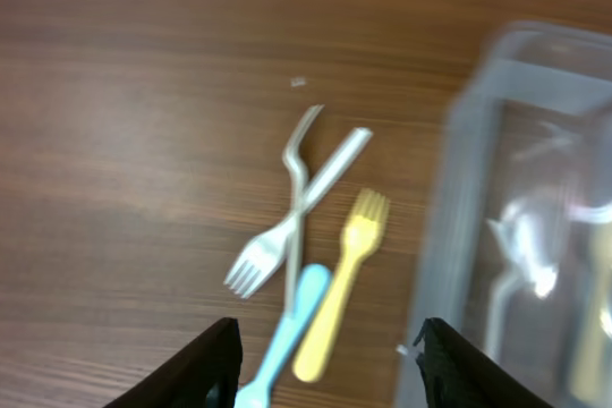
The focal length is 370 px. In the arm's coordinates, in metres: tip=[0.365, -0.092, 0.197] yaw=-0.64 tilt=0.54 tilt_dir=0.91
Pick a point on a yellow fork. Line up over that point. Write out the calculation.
Yellow fork: pixel (363, 230)
Where the gripper would land: (329, 267)
Gap right in the image ≈ 0.027 m
Gap up in the image ≈ 0.030 m
Image right, in the arm's axes = (cos(yaw), sin(yaw)) = (cos(-0.64), sin(-0.64)) = (0.802, -0.597)
Image up, in the arm's axes = (-sin(yaw), cos(yaw)) = (0.597, 0.802)
Move = gap right · image right + gap up · image up = 0.027 · (0.802, -0.597) + 0.030 · (0.597, 0.802) = (0.040, 0.008) m
Target = tip + move = (0.365, -0.092) + (0.040, 0.008) = (0.405, -0.084) m
Length of the move = √(0.040² + 0.008²) = 0.041 m
Lined up to begin with (within 0.02 m)? 0.041 ≥ 0.02, so no
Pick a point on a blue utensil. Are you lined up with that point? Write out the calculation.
Blue utensil: pixel (307, 296)
Where the gripper would land: (329, 267)
Gap right in the image ≈ -0.016 m
Gap up in the image ≈ -0.022 m
Image right, in the arm's axes = (cos(yaw), sin(yaw)) = (cos(-0.64), sin(-0.64)) = (0.802, -0.597)
Image up, in the arm's axes = (-sin(yaw), cos(yaw)) = (0.597, 0.802)
Move = gap right · image right + gap up · image up = -0.016 · (0.802, -0.597) + (-0.022) · (0.597, 0.802) = (-0.026, -0.008) m
Target = tip + move = (0.365, -0.092) + (-0.026, -0.008) = (0.339, -0.100) m
Length of the move = √((-0.026)² + (-0.008)²) = 0.027 m
Lined up (within 0.02 m)? 0.027 ≥ 0.02, so no
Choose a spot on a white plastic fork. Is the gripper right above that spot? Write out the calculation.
White plastic fork: pixel (260, 260)
Where the gripper would land: (329, 267)
Gap right in the image ≈ -0.053 m
Gap up in the image ≈ 0.007 m
Image right, in the arm's axes = (cos(yaw), sin(yaw)) = (cos(-0.64), sin(-0.64)) = (0.802, -0.597)
Image up, in the arm's axes = (-sin(yaw), cos(yaw)) = (0.597, 0.802)
Move = gap right · image right + gap up · image up = -0.053 · (0.802, -0.597) + 0.007 · (0.597, 0.802) = (-0.038, 0.037) m
Target = tip + move = (0.365, -0.092) + (-0.038, 0.037) = (0.327, -0.055) m
Length of the move = √((-0.038)² + 0.037²) = 0.053 m
Lined up (within 0.02 m)? 0.053 ≥ 0.02, so no
